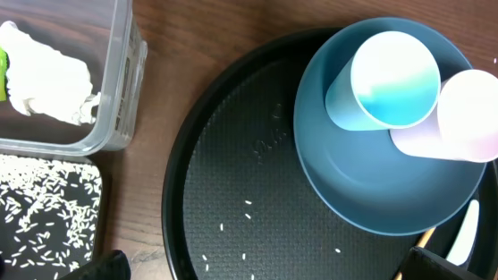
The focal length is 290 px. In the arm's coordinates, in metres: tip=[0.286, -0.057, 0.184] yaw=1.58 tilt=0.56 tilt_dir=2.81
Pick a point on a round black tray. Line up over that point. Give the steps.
Round black tray: pixel (233, 165)
Where the gripper would land: (226, 209)
Error right in the image ≈ 0.007 m
Error up in the image ≈ 0.042 m
Image right, in the arm's axes = (cos(yaw), sin(yaw)) = (cos(1.58), sin(1.58)) = (-0.009, 1.000)
Image up, in the arm's axes = (-sin(yaw), cos(yaw)) = (-1.000, -0.009)
Move = error right × image right + error up × image up = 0.007 × (-0.009, 1.000) + 0.042 × (-1.000, -0.009) = (-0.042, 0.007) m
Target = tip + move = (0.286, -0.057) + (-0.042, 0.007) = (0.244, -0.050) m
Length of the move = √((-0.042)² + 0.007²) = 0.043 m
Lined up to begin with (within 0.02 m)? 0.043 ≥ 0.02, so no
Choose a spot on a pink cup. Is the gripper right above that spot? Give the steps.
Pink cup: pixel (466, 132)
Where the gripper would land: (226, 209)
Error right in the image ≈ 0.188 m
Error up in the image ≈ 0.067 m
Image right, in the arm's axes = (cos(yaw), sin(yaw)) = (cos(1.58), sin(1.58)) = (-0.009, 1.000)
Image up, in the arm's axes = (-sin(yaw), cos(yaw)) = (-1.000, -0.009)
Move = error right × image right + error up × image up = 0.188 × (-0.009, 1.000) + 0.067 × (-1.000, -0.009) = (-0.069, 0.187) m
Target = tip + move = (0.286, -0.057) + (-0.069, 0.187) = (0.217, 0.130) m
Length of the move = √((-0.069)² + 0.187²) = 0.199 m
Lined up (within 0.02 m)? 0.199 ≥ 0.02, so no
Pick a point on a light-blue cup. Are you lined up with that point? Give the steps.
Light-blue cup: pixel (383, 94)
Where the gripper would land: (226, 209)
Error right in the image ≈ 0.139 m
Error up in the image ≈ 0.108 m
Image right, in the arm's axes = (cos(yaw), sin(yaw)) = (cos(1.58), sin(1.58)) = (-0.009, 1.000)
Image up, in the arm's axes = (-sin(yaw), cos(yaw)) = (-1.000, -0.009)
Move = error right × image right + error up × image up = 0.139 × (-0.009, 1.000) + 0.108 × (-1.000, -0.009) = (-0.109, 0.138) m
Target = tip + move = (0.286, -0.057) + (-0.109, 0.138) = (0.177, 0.081) m
Length of the move = √((-0.109)² + 0.138²) = 0.176 m
Lined up (within 0.02 m)? 0.176 ≥ 0.02, so no
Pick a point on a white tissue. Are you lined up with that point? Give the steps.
White tissue: pixel (48, 85)
Where the gripper would land: (226, 209)
Error right in the image ≈ -0.147 m
Error up in the image ≈ 0.104 m
Image right, in the arm's axes = (cos(yaw), sin(yaw)) = (cos(1.58), sin(1.58)) = (-0.009, 1.000)
Image up, in the arm's axes = (-sin(yaw), cos(yaw)) = (-1.000, -0.009)
Move = error right × image right + error up × image up = -0.147 × (-0.009, 1.000) + 0.104 × (-1.000, -0.009) = (-0.103, -0.148) m
Target = tip + move = (0.286, -0.057) + (-0.103, -0.148) = (0.183, -0.205) m
Length of the move = √((-0.103)² + (-0.148)²) = 0.180 m
Lined up (within 0.02 m)? 0.180 ≥ 0.02, so no
